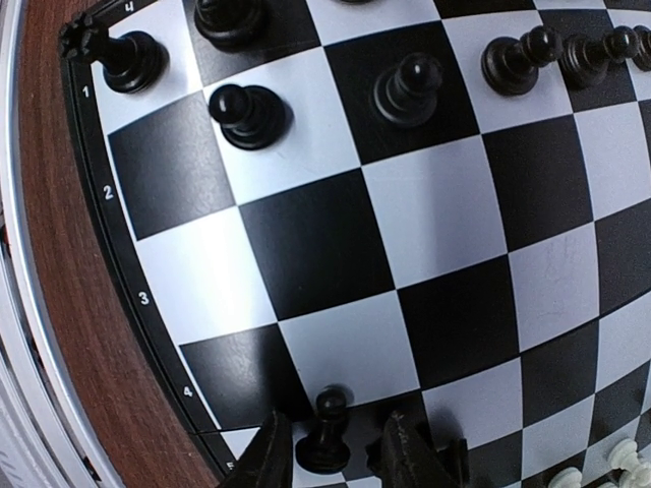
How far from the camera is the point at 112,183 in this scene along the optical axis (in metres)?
0.08

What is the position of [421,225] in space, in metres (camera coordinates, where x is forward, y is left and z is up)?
(0.082, -0.022, 0.004)

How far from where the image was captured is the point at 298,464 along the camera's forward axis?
0.295ft

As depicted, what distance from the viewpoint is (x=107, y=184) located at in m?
0.08

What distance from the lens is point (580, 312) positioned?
8.6 centimetres

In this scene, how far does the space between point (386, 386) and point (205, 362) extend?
0.169 feet

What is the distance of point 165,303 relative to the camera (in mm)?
87

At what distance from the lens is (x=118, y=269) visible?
0.09 metres

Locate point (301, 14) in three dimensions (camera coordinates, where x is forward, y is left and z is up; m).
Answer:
(0.073, 0.007, 0.056)

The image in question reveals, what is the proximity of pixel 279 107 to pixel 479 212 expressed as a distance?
5.5 cm

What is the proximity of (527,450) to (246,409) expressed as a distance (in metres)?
0.10

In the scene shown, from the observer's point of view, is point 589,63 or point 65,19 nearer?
point 589,63

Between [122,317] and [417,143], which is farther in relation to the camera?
[122,317]

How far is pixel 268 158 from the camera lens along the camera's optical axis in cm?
8.0

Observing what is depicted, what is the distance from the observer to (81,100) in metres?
0.08

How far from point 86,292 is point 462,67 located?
0.463ft
